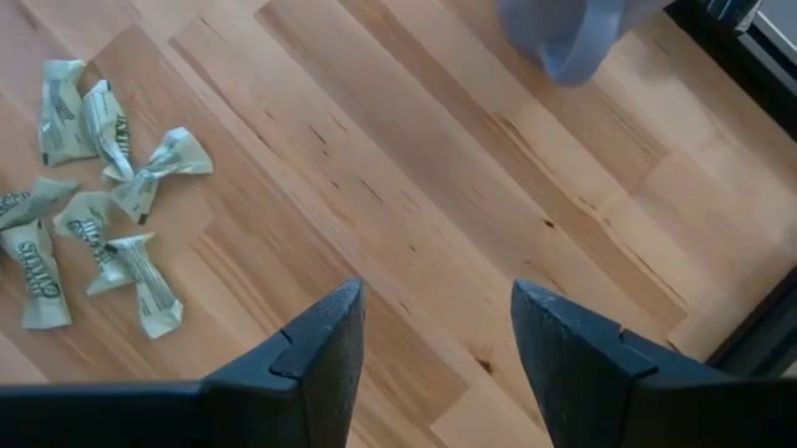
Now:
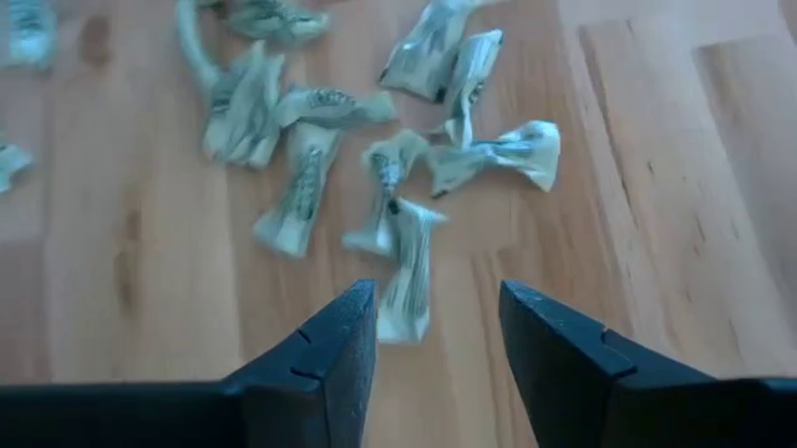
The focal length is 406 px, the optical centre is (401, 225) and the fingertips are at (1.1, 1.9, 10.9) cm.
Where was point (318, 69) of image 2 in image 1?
out of view
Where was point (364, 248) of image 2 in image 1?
[106, 288]
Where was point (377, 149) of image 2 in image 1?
[65, 220]
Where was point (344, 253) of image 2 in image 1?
[100, 299]
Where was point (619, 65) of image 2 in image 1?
[211, 52]
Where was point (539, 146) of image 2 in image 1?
[179, 148]
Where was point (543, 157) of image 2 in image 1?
[189, 153]
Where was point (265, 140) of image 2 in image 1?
out of view
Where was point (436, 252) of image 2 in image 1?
[164, 258]
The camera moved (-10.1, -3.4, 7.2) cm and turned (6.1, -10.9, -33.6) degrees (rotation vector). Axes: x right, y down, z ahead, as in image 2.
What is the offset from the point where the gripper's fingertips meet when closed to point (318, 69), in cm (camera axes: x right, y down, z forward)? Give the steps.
Match in image 1: out of view, so can't triangulate
Estimated depth ≈ 19.8 cm
Right of the camera = (x - centre x) * depth / focal length = (318 - 401) * 19.8 / 406 = -4.0 cm
Down from the camera = (y - centre y) * depth / focal length = (69 - 225) * 19.8 / 406 = -7.6 cm
From the fingertips = (right, down, depth) - fingertips = (-4.0, -7.6, 19.8) - (1.1, 1.9, 10.9) = (-5.1, -9.5, 8.9) cm
If I closed now, would that point be between the fingertips? no
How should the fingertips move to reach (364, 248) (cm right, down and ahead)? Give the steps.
Match in image 1: (106, 288)
Lens distortion: small
Corrected for the turn = (106, 288) rotated by (-6.1, 10.9, 33.6) degrees = (208, 185)
Parallax in x = 208 - 364 = -156 px
Pixels from centre = 208 - 401 = -193 px
Depth = (focal length * move right - pixels from centre * move ahead) / parallax = (406 * (-10.1) - (-193) * 7.2) / (-156) = (-4100.6 - (-1389.6)) / (-156) = -2711 / (-156) = 17.4 cm
Right of the camera = (x - centre x) * depth / focal length = (364 - 401) * 17.4 / 406 = -1.6 cm
Down from the camera = (y - centre y) * depth / focal length = (248 - 225) * 17.4 / 406 = 1.0 cm
From the fingertips = (right, down, depth) - fingertips = (-1.6, 1.0, 17.4) - (1.1, 1.9, 10.9) = (-2.7, -0.9, 6.5) cm
If I closed now, would that point be between the fingertips? no
